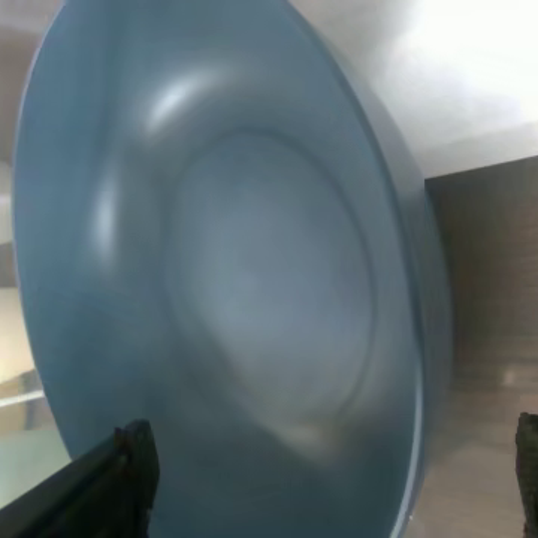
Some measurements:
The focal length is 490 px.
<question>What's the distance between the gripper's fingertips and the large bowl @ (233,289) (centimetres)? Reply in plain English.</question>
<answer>Around 11 cm to the large bowl.</answer>
